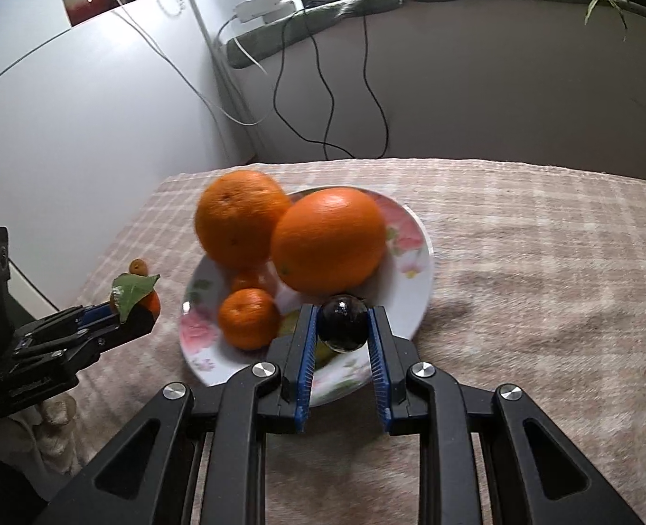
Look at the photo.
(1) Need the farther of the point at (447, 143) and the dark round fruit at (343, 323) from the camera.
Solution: It would be the point at (447, 143).
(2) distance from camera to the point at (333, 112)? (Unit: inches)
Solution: 21.5 in, roughly.
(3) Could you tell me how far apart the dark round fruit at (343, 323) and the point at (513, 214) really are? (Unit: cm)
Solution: Just about 17.8 cm.
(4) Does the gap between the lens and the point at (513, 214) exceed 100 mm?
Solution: Yes.
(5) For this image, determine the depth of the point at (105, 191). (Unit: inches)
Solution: About 16.2 in from the camera.
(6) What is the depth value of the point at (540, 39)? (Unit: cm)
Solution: Depth: 26.8 cm.
